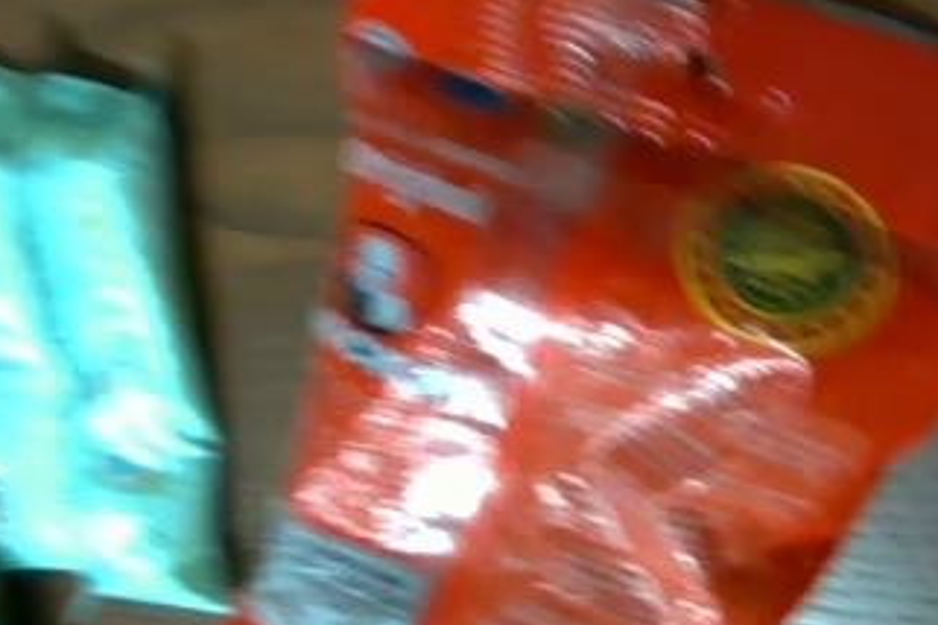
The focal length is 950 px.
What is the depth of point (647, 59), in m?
0.14
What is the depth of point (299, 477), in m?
0.17
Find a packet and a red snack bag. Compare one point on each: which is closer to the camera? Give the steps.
Packet: pixel (74, 442), depth ~ 22.0 cm
Red snack bag: pixel (726, 211), depth ~ 13.4 cm
Depths: 13.4 < 22.0
Closer to the camera: red snack bag
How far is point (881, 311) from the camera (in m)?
0.13
